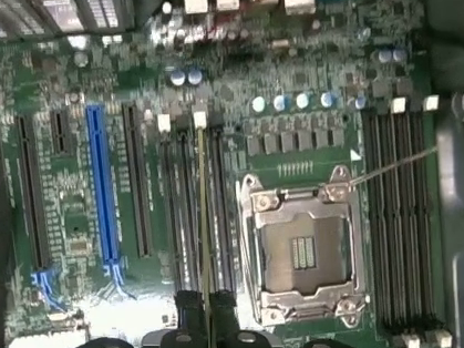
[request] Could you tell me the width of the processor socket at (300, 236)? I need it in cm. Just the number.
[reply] 8
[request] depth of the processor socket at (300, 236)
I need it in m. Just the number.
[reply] 0.27
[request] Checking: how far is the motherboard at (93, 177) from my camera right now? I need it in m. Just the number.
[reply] 0.26
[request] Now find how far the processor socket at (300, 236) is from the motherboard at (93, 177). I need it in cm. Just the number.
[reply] 13
